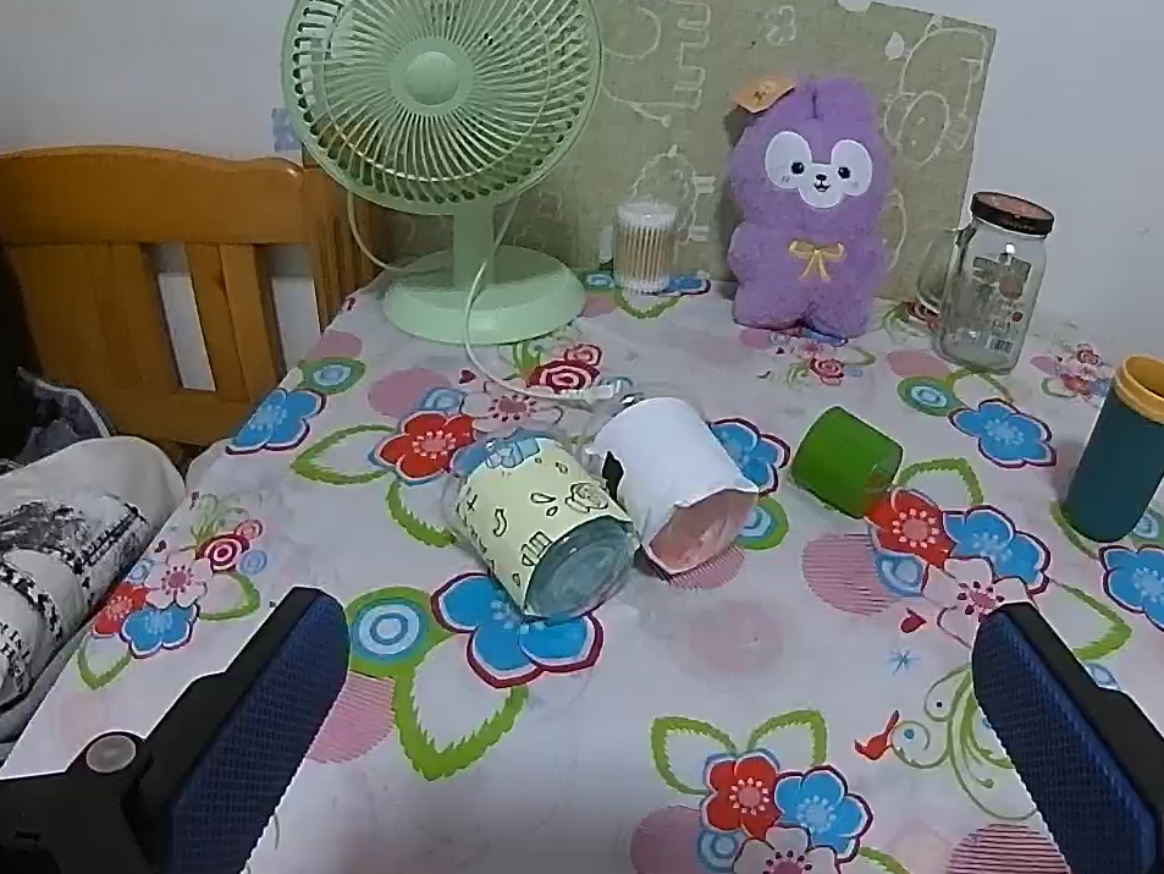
Which has fewer pixel columns between it and the image's right edge: the green desk fan or the white cup @ <677, 487>?
the white cup
Reading the picture downward from its upper edge, which comes last, the pale yellow patterned cup @ <542, 529> or the green desk fan?
the pale yellow patterned cup
Printing this photo line by line beginning at the top, would the pale yellow patterned cup @ <542, 529> start printing earlier than the purple plush toy?
no
A graduated filter darkens the photo progressively toward its bottom edge. Which of the green desk fan or the small green cup @ <848, 460> gets darkened more?
the small green cup
If you nudge a selection box from the green desk fan to the small green cup @ <848, 460> on this image using arrow keys, do you press right or left?
right
Pushing the purple plush toy in a straight line until it touches the pale yellow patterned cup @ <542, 529>: which way does the purple plush toy travel in the camera's view, right or left?
left
